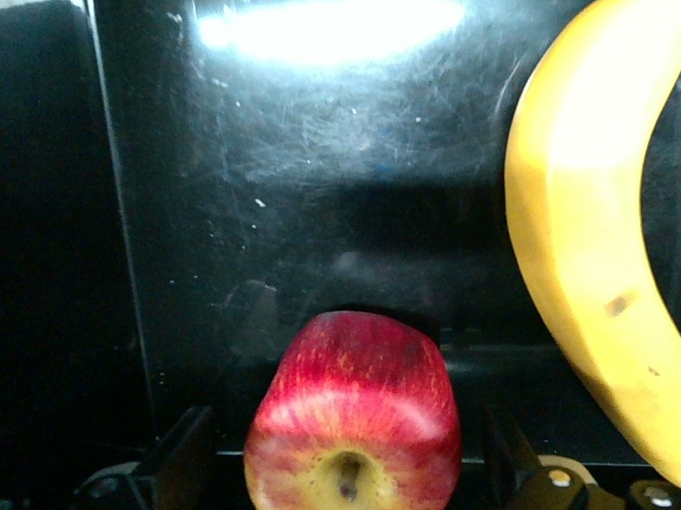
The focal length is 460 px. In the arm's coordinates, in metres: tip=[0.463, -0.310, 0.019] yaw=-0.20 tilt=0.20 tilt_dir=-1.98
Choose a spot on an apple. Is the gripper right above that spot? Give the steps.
Apple: at (352, 410)
Spot straight below the gripper: (352, 415)
Offset right in the image ≈ 0.005 m
Offset up in the image ≈ 0.026 m
Image right, in the arm's axes = (cos(yaw), sin(yaw)) = (cos(-0.20), sin(-0.20)) = (0.980, -0.199)
Image up, in the arm's axes = (-sin(yaw), cos(yaw)) = (0.199, 0.980)
Move = offset right × image right + offset up × image up = 0.005 × (0.980, -0.199) + 0.026 × (0.199, 0.980) = (0.010, 0.024) m
Target = tip + move = (0.463, -0.310) + (0.010, 0.024) = (0.473, -0.286) m
Distance to move = √(0.010² + 0.024²) = 0.026 m
Lined up (within 0.02 m)? 0.026 ≥ 0.02, so no
